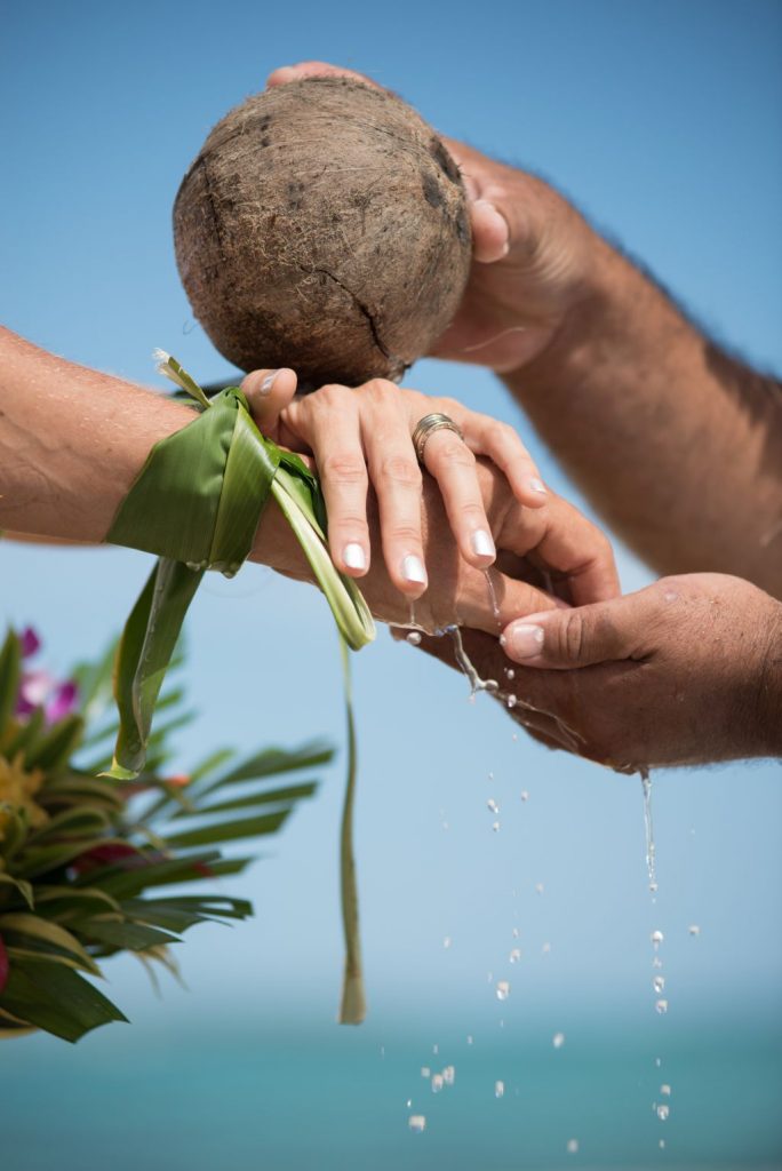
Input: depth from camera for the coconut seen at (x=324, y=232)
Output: 65.7 centimetres
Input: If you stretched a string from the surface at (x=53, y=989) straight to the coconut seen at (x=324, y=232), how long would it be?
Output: 35.0 centimetres
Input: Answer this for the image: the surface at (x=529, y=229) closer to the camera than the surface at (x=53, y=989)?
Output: no
